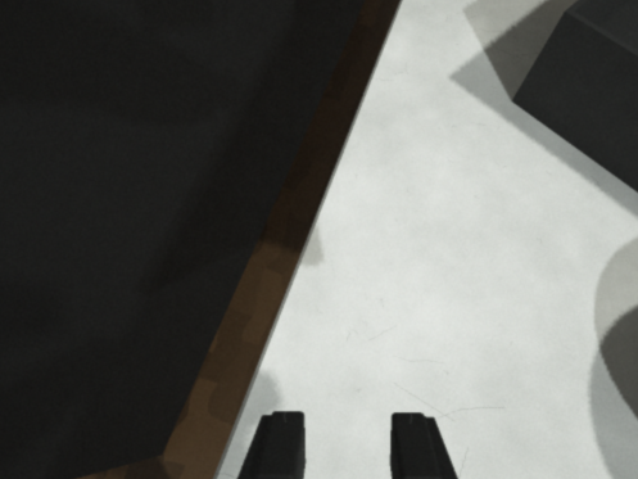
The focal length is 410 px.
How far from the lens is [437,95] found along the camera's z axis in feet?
0.821

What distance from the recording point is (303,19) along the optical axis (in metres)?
0.872

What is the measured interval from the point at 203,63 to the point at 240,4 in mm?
124

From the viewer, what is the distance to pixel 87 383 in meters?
0.546

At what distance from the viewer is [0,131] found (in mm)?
324

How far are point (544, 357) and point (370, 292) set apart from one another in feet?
0.287

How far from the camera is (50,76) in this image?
347mm

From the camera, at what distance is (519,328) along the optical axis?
0.195m

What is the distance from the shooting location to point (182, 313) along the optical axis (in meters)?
0.760

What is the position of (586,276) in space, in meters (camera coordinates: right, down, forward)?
(0.138, 0.019, 0.204)

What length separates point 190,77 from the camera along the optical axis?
53.9 cm

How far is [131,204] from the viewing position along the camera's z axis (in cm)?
50.9

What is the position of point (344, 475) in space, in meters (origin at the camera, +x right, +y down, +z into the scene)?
(0.011, 0.099, 0.175)

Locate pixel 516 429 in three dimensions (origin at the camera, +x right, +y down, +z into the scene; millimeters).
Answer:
(88, 84, 179)
